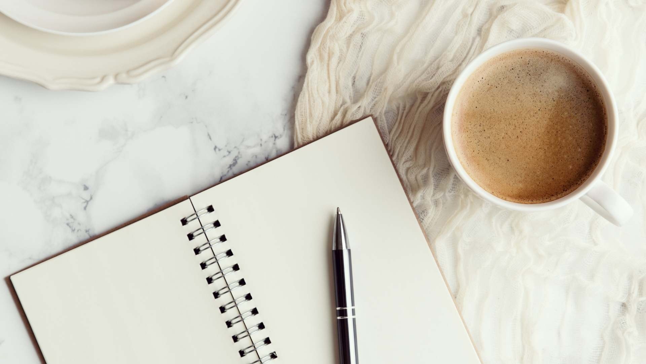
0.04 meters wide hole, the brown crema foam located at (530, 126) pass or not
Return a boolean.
false
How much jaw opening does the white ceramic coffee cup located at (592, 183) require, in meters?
roughly 0.084 meters
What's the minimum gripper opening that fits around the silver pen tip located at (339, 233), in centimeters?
roughly 0.8 centimeters
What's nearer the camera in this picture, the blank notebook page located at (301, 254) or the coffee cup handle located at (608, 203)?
the coffee cup handle
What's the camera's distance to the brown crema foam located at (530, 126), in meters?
roughly 0.355 meters
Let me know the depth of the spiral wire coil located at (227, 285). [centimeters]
roughly 38.6 centimeters
